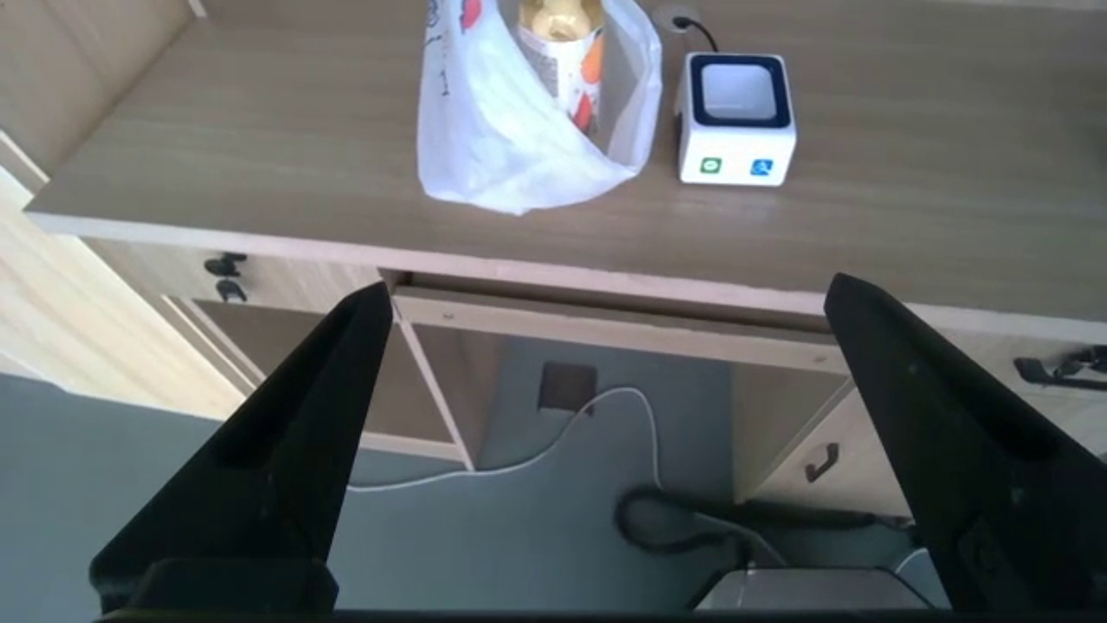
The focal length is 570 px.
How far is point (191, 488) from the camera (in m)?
0.077
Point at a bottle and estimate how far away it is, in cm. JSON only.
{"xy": [559, 66], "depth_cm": 46.6}
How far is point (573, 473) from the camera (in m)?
1.114
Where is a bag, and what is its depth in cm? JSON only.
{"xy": [509, 161], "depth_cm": 44.4}
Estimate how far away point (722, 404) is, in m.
1.185
